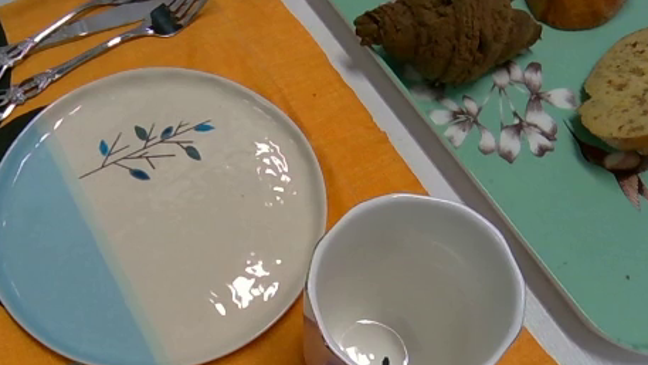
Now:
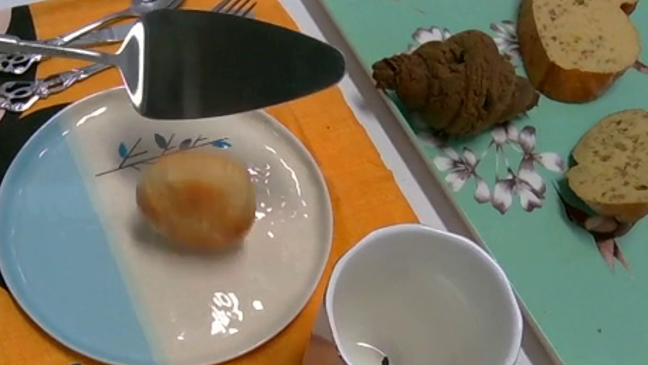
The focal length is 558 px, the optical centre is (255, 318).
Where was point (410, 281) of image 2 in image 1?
[405, 253]
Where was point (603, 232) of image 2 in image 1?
[625, 168]
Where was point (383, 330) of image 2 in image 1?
[383, 307]
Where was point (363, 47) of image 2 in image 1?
[345, 3]
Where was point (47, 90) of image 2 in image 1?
[23, 95]
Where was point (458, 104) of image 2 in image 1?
[450, 50]
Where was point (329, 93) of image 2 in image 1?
[312, 57]
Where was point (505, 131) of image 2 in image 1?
[507, 72]
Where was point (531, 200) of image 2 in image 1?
[541, 144]
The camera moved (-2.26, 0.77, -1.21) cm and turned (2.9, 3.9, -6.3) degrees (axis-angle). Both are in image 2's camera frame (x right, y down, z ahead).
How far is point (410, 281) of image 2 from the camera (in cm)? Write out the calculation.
Match in image 1: (405, 253)
Lens distortion: small
Corrected for the turn = (405, 253) rotated by (-2.9, -3.9, 6.3) degrees = (369, 297)
Disparity in x = 369 − 410 = -41 px
Pixels from centre = 369 − 255 = 114 px
Depth = (focal length × move right − pixels from centre × move ahead) ÷ disparity = (558 × (-2.26) − 114 × (-1.21)) ÷ (-41) = (-1261.08 − (-137.94)) ÷ (-41) = -1123.14 ÷ (-41) = 27.4 cm
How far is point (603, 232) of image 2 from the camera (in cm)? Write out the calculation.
Match in image 1: (625, 168)
Lens distortion: small
Corrected for the turn = (625, 168) rotated by (-2.9, -3.9, 6.3) degrees = (581, 241)
Disparity in x = 581 − 603 = -22 px
Pixels from centre = 581 − 255 = 326 px
Depth = (focal length × move right − pixels from centre × move ahead) ÷ disparity = (558 × (-2.26) − 326 × (-1.21)) ÷ (-22) = (-1261.08 − (-394.46)) ÷ (-22) = -866.62 ÷ (-22) = 39.4 cm
